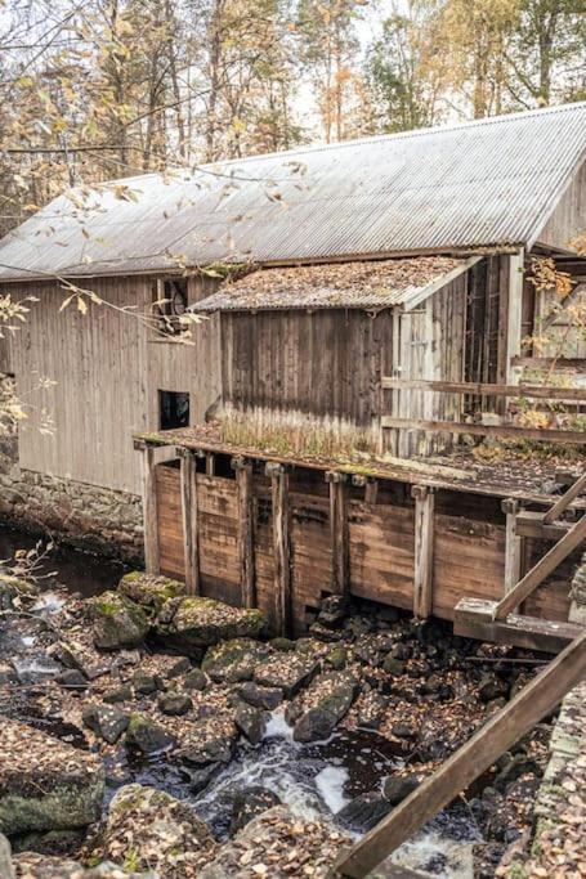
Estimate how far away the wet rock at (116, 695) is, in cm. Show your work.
Opposite edges: (102, 698), (133, 691)
Real size: about 41.6 cm
Apparent size = sqrt((133 - 102)^2 + (698 - 691)^2) = 32 px
Focal length: about 720 px
Depth = focal length * real size / apparent size = 720 * 41.6 / 32 = 936.0 cm
